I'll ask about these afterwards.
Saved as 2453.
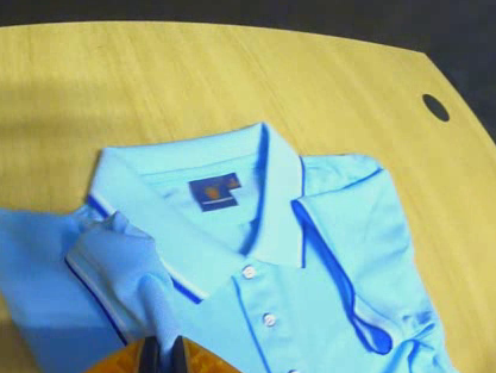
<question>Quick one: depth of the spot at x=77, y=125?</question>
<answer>25.8 cm.</answer>
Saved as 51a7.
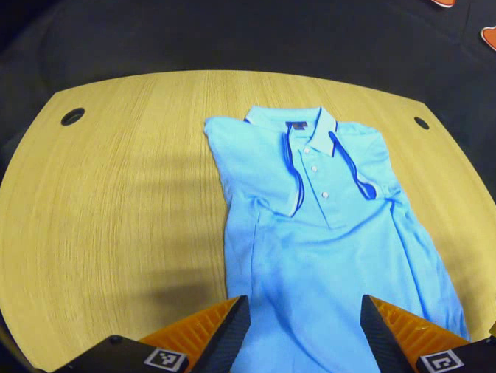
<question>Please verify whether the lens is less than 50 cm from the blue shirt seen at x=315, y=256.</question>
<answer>Yes.</answer>
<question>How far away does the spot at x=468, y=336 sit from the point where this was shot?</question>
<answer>17.5 cm.</answer>
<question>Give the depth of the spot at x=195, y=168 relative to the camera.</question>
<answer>33.2 cm.</answer>
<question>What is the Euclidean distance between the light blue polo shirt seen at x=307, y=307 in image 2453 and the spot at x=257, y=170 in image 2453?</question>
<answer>12.2 cm.</answer>
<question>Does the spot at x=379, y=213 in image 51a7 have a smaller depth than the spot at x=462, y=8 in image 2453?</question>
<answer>Yes.</answer>
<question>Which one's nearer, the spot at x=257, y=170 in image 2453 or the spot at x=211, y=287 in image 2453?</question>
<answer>The spot at x=211, y=287 in image 2453.</answer>
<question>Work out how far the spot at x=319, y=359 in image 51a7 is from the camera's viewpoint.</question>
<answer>18.2 cm.</answer>
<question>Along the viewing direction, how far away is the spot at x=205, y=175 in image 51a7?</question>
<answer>32.7 cm.</answer>
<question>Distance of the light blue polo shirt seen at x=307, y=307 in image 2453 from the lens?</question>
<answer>25.5 cm.</answer>
